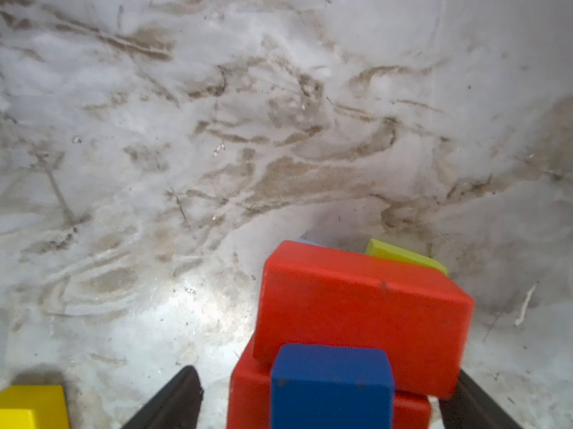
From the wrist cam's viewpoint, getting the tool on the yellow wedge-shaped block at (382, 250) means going up.
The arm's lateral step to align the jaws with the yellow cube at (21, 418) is 13.1 cm left.
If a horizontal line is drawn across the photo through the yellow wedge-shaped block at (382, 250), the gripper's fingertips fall below it.
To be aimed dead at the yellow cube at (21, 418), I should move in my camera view down.
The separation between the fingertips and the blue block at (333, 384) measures 3.1 cm.
